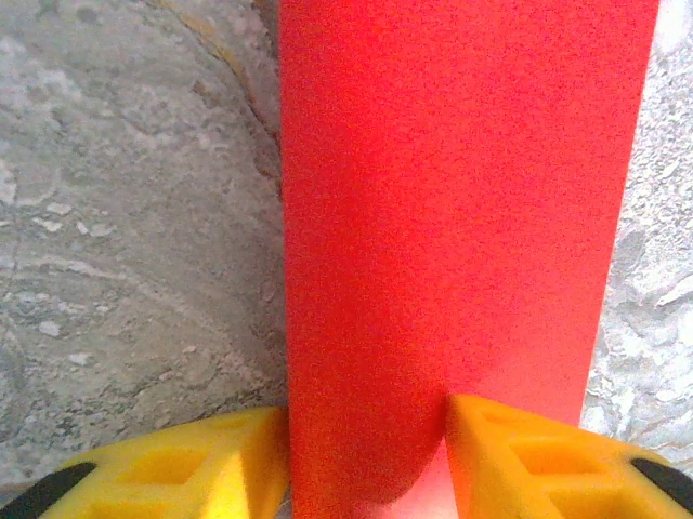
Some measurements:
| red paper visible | Yes |
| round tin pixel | No round tin in this image |
